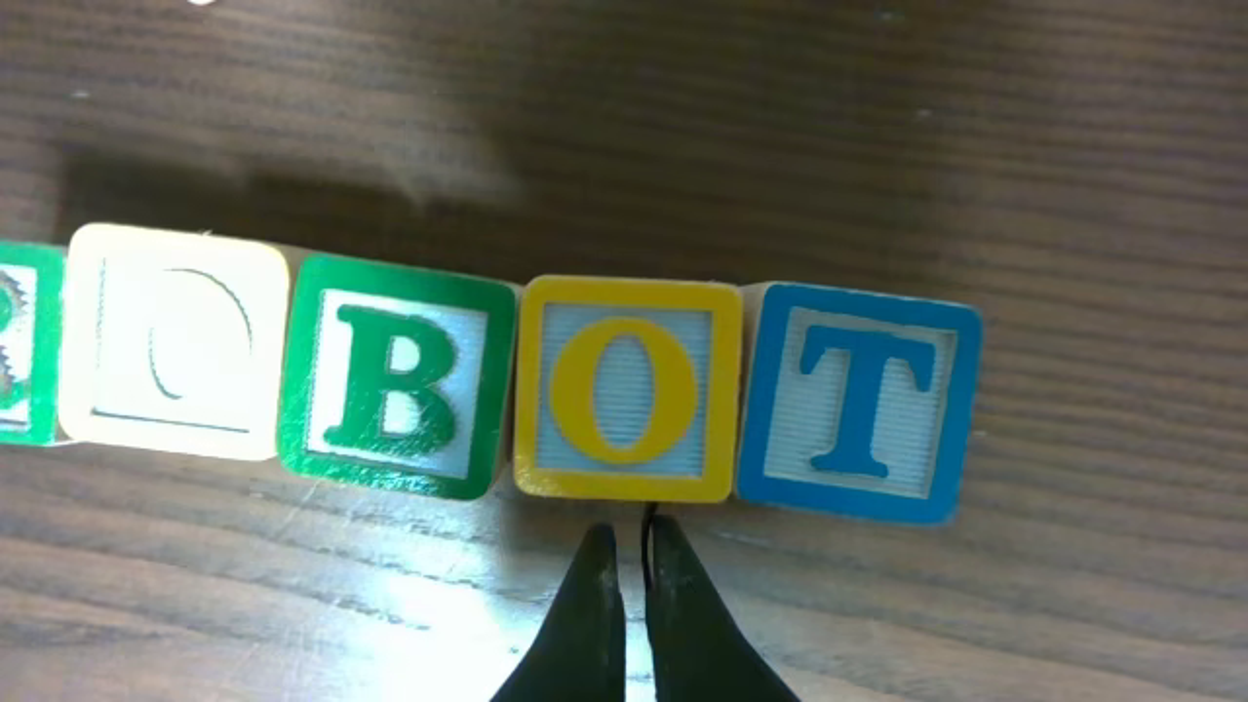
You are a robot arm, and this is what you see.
1. Seen from the camera, which direction should I sweep my arm to get from the pale yellow-faced cube located at (x=176, y=295) over to the blue-lettered cube located at (x=864, y=357): right or left?
Right
2. Seen from in front of a backlit sign showing this photo, does the pale yellow-faced cube located at (x=176, y=295) appear to the right or left of the blue-lettered cube located at (x=864, y=357)?
Left
